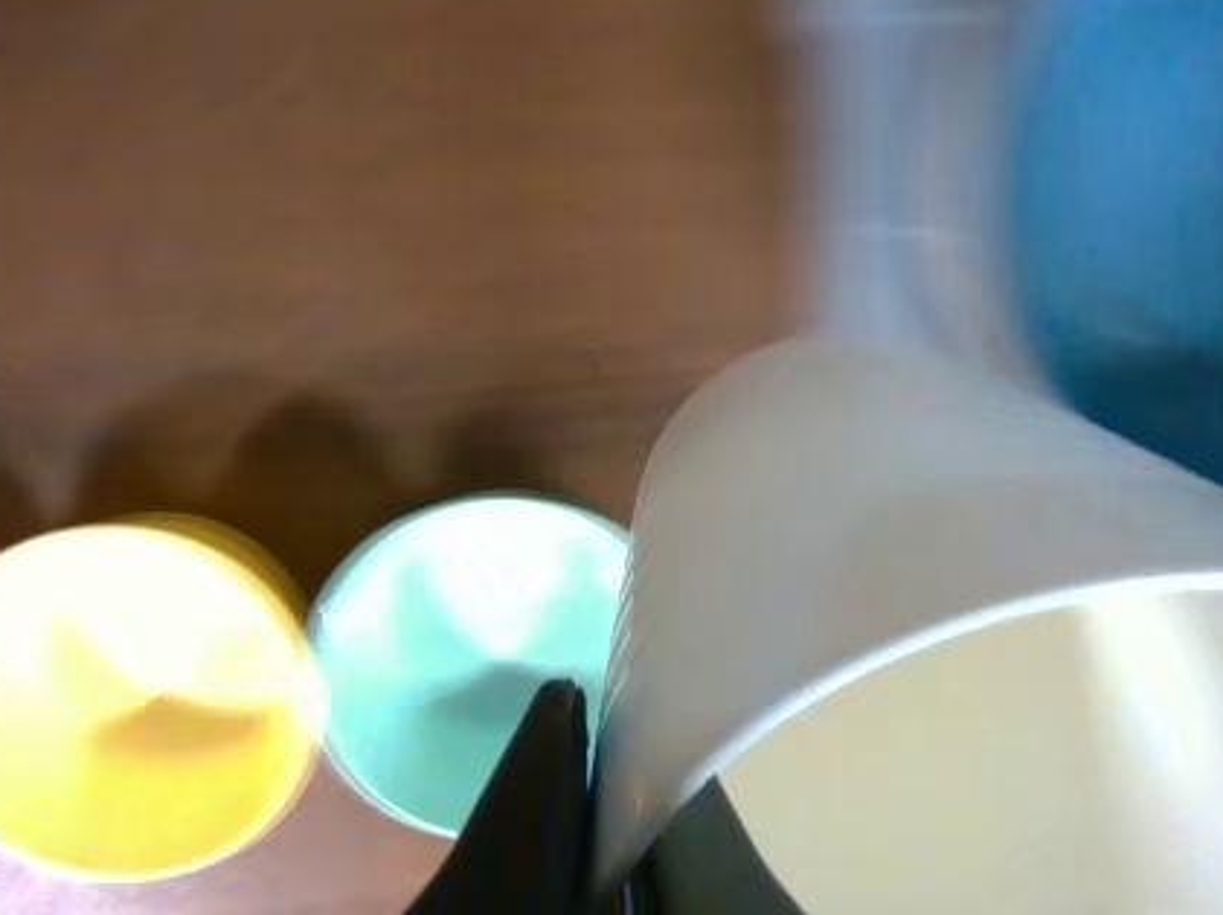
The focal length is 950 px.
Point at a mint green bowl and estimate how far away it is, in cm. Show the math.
Position in the image: (466, 611)
Endpoints: (421, 827), (488, 494)
Span in pixels = sqrt((488 - 421)^2 + (827 - 494)^2) = 340 px
True span ≈ 11.2 cm
Depth = focal length * true span / span in pixels = 950 * 11.2 / 340 = 31.3 cm
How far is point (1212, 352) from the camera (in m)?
0.31
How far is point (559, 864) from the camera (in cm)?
6.1
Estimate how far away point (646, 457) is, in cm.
31.8
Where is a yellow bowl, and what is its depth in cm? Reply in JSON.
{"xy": [117, 672], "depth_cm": 31.6}
